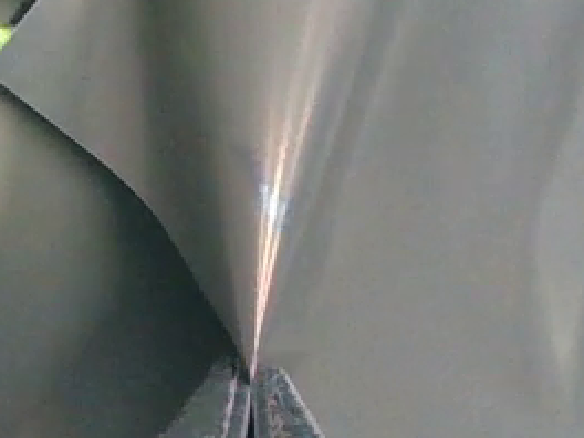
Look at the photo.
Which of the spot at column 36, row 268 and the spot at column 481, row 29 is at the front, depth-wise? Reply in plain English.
Looking at the spot at column 36, row 268 and the spot at column 481, row 29, what sits nearer the lens is the spot at column 36, row 268.
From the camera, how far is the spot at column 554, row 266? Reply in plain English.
The camera is separated from the spot at column 554, row 266 by 24.1 cm.
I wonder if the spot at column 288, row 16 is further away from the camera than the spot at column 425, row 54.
No.
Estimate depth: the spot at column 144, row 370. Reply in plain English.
The spot at column 144, row 370 sits 18.2 cm from the camera.
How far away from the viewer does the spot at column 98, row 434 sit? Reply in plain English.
Looking through the camera, the spot at column 98, row 434 is about 17.8 cm away.
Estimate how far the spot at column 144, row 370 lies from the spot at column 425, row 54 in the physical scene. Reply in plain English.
Measured in 3D, the distance from the spot at column 425, row 54 to the spot at column 144, row 370 is 9.7 cm.
